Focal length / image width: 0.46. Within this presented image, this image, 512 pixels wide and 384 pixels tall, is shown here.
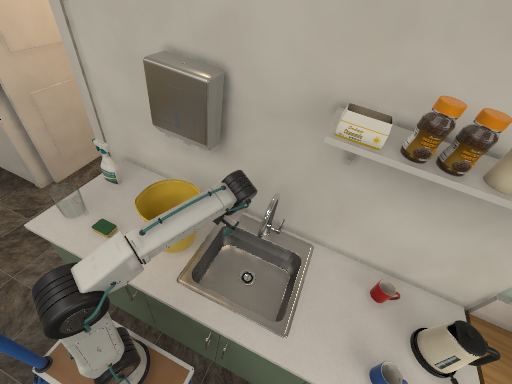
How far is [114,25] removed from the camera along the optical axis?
1.04m

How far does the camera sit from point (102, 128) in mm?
1503

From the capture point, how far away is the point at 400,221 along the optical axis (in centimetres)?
108.0

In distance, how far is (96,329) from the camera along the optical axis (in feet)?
1.83

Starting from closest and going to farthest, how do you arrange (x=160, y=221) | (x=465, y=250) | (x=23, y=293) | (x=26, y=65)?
1. (x=160, y=221)
2. (x=465, y=250)
3. (x=23, y=293)
4. (x=26, y=65)

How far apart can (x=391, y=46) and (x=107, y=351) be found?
1164 millimetres

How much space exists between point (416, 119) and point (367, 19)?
1.144 feet

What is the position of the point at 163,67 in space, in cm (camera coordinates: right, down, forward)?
(-34.5, -46.4, 91.9)

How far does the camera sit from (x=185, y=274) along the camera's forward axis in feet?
3.70

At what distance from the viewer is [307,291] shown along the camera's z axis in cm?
116.6

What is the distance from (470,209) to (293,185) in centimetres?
68.6

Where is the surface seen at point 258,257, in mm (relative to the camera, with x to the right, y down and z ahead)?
(15, 384, 1445)

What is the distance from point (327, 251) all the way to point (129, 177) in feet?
4.08

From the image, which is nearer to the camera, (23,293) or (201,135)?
(201,135)

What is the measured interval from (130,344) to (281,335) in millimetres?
561

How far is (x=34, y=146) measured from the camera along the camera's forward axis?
7.360 ft

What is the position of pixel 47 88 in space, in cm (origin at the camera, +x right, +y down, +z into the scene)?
(-178.3, -88.5, 210.9)

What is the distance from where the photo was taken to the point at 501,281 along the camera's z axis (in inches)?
41.90

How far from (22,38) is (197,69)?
74.41 inches

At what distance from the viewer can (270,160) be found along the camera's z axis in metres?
1.15

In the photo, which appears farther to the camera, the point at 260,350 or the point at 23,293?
the point at 23,293

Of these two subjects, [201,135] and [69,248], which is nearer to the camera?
[201,135]

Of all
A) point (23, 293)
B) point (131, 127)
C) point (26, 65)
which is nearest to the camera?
point (131, 127)
